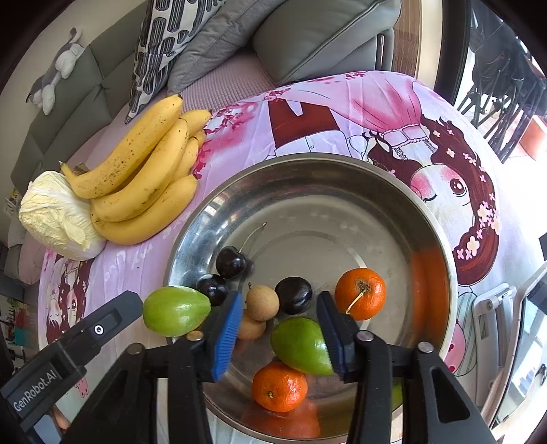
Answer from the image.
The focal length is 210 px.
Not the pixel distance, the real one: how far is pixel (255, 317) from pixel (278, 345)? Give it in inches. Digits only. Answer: 1.0
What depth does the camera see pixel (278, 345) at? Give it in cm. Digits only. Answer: 13.2
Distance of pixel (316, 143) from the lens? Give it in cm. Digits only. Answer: 21.5
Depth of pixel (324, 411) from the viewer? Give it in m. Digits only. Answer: 0.121
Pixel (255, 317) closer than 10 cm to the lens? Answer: no
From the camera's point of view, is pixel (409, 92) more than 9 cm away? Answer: yes
